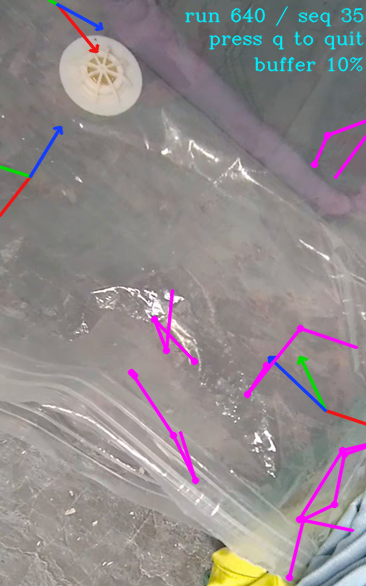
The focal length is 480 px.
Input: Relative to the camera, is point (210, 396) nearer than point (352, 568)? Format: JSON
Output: {"result": false}
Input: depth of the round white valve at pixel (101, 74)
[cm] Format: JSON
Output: {"result_cm": 38.1}
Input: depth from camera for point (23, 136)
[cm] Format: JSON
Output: {"result_cm": 35.4}
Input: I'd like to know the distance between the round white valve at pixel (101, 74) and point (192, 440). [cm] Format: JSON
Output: {"result_cm": 27.9}
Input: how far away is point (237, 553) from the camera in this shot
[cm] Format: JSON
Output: {"result_cm": 28.8}
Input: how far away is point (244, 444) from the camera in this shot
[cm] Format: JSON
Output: {"result_cm": 37.1}
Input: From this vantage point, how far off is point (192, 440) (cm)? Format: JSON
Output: {"result_cm": 35.6}
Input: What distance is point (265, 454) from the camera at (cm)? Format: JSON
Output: {"result_cm": 37.6}
